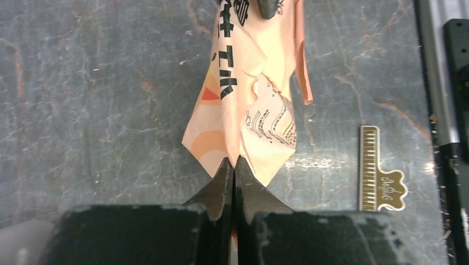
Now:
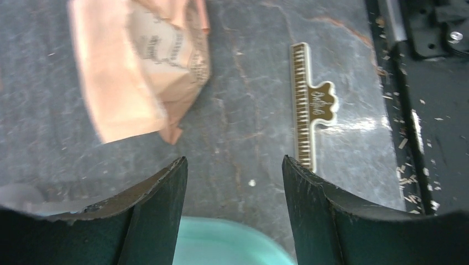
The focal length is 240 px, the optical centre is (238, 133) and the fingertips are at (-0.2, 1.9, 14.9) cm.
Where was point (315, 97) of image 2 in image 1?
[384, 182]
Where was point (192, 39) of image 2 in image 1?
[292, 109]
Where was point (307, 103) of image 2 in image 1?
[375, 186]
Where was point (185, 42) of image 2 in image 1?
[286, 112]
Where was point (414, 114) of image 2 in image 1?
[464, 213]
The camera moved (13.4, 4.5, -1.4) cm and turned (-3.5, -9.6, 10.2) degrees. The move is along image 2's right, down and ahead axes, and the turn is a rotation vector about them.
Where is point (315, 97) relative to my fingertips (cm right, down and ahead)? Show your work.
In image 1: (384, 182)
Lens distortion: small
With the camera's turn undone = (384, 182) rotated by (3.5, 9.6, -10.2) degrees = (451, 139)
Parallax in x = 451 - 315 = 136 px
Pixels from centre = 451 - 238 = 213 px
Depth = (focal length * move right - pixels from centre * move ahead) / parallax = (240 * 13.4 - 213 * (-1.4)) / 136 = (3216 - (-298.2)) / 136 = 3514.2 / 136 = 25.8 cm
Right of the camera = (x - centre x) * depth / focal length = (315 - 238) * 25.8 / 240 = 8.3 cm
Down from the camera = (y - centre y) * depth / focal length = (97 - 133) * 25.8 / 240 = -3.9 cm
Offset = (right, down, depth) - fingertips = (8.3, -3.9, 25.8) - (-0.2, 1.9, 14.9) = (8.5, -5.8, 10.9) cm
Between the fingers? no
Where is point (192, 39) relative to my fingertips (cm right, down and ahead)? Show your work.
In image 1: (292, 109)
Lens distortion: small
With the camera's turn undone = (292, 109) rotated by (3.5, 9.6, -10.2) degrees = (330, 79)
Parallax in x = 330 - 192 = 138 px
Pixels from centre = 330 - 238 = 92 px
Depth = (focal length * move right - pixels from centre * move ahead) / parallax = (240 * 13.4 - 92 * (-1.4)) / 138 = (3216 - (-128.8)) / 138 = 3344.8 / 138 = 24.2 cm
Right of the camera = (x - centre x) * depth / focal length = (192 - 238) * 24.2 / 240 = -4.6 cm
Down from the camera = (y - centre y) * depth / focal length = (39 - 133) * 24.2 / 240 = -9.5 cm
Offset = (right, down, depth) - fingertips = (-4.6, -9.5, 24.2) - (-0.2, 1.9, 14.9) = (-4.4, -11.4, 9.3) cm
Between the fingers? no
